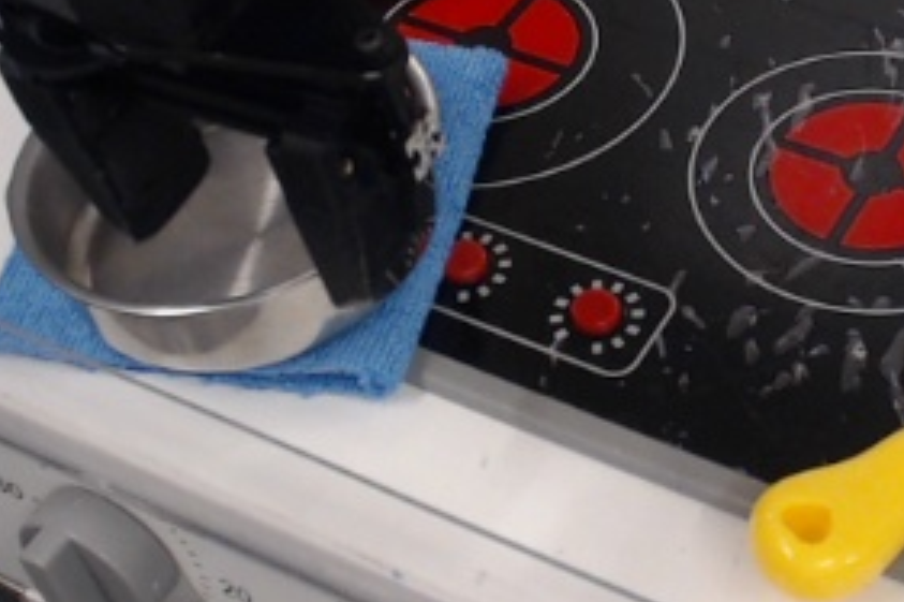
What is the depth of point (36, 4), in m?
0.372
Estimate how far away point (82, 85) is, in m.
0.390
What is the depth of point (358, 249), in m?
0.376
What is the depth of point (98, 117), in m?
0.396
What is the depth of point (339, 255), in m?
0.379
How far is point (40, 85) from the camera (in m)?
0.383
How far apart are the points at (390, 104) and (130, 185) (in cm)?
8.4
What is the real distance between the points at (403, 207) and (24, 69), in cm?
7.8
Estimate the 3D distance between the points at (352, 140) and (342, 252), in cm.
2.7
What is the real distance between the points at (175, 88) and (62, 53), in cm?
2.8
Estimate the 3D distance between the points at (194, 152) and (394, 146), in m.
0.087
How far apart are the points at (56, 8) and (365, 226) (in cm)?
7.1
